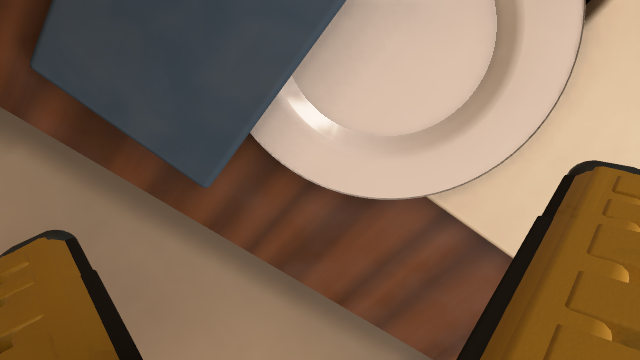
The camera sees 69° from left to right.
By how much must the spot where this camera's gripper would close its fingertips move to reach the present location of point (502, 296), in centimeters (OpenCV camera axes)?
(3.0, 0.2, -4.2)

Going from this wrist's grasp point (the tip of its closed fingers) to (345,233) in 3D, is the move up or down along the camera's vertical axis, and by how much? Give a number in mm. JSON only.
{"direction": "down", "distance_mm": 27}

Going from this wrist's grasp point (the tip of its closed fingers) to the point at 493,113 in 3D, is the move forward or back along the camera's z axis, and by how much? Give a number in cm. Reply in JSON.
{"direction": "forward", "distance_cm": 17.8}

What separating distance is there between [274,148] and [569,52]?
0.193 meters

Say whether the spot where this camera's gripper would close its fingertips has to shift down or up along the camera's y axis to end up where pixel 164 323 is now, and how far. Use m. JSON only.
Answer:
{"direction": "down", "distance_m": 0.101}

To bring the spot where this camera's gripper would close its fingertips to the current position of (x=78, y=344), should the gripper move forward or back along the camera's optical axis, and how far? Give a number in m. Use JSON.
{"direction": "back", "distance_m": 0.040}

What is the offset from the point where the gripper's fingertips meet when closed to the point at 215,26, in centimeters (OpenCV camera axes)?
(-5.9, -10.4, 15.0)

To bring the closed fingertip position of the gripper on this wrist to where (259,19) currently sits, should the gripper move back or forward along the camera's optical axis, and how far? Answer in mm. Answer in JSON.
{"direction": "forward", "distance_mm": 144}

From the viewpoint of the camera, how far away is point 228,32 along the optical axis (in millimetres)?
268

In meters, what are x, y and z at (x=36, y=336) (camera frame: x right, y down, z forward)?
(-0.048, 0.027, 0.080)

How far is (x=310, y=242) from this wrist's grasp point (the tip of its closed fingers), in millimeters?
280

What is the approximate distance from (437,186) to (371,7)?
0.126m

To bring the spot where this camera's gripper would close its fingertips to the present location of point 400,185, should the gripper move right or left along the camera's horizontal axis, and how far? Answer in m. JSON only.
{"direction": "right", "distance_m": 0.057}

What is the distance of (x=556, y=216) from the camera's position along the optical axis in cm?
9.0

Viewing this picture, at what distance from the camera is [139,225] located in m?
0.443

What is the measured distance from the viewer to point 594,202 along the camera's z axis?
8.9 centimetres

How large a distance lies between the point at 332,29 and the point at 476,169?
0.433ft

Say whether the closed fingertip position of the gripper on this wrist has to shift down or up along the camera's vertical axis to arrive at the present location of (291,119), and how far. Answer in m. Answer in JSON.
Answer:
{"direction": "up", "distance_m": 0.058}

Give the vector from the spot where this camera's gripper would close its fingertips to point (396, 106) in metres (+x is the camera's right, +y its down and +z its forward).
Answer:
(0.052, -0.066, 0.197)

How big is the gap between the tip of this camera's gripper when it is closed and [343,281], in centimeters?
30.7
